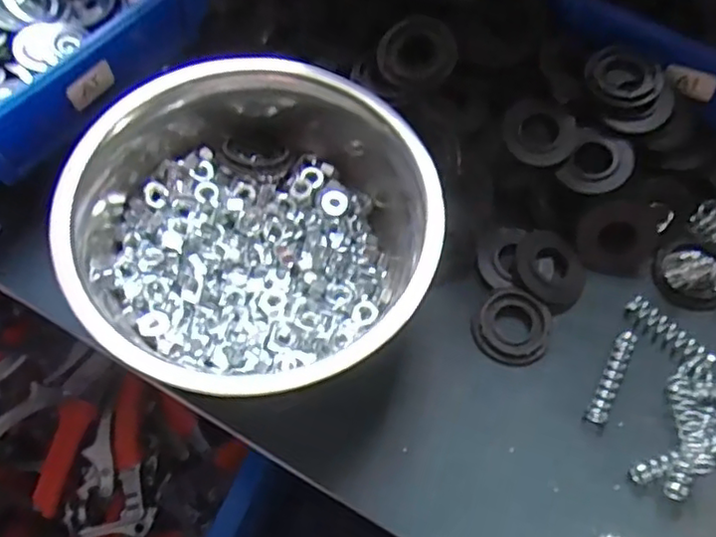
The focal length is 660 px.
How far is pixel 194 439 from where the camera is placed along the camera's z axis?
0.74 meters

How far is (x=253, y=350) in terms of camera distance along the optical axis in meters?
0.33

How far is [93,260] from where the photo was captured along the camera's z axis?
33.6cm

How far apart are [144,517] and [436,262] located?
1.694ft

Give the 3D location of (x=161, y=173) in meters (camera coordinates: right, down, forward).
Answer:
(-0.108, -0.052, 0.363)

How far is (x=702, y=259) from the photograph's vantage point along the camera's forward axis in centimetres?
37.5

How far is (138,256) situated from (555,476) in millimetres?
242

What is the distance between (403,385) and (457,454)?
45 mm

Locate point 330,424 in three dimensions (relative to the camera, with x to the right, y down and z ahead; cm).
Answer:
(-1.4, 8.1, 34.1)

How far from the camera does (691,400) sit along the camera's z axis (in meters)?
0.35

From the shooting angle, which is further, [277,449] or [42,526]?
[42,526]

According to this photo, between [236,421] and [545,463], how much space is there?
0.523 feet

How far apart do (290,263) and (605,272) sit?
18.6 cm

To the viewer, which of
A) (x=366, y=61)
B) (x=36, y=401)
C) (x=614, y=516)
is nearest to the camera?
(x=614, y=516)

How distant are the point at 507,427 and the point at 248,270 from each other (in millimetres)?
159

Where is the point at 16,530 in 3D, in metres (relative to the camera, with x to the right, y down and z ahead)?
(-0.382, 0.293, 0.734)

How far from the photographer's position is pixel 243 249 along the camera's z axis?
0.35 metres

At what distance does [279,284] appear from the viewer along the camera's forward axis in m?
0.34

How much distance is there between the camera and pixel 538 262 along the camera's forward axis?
385 mm

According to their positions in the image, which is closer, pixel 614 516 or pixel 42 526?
pixel 614 516

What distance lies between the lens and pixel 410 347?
35.6 centimetres

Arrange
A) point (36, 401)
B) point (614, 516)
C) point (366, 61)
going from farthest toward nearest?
point (36, 401) > point (366, 61) > point (614, 516)
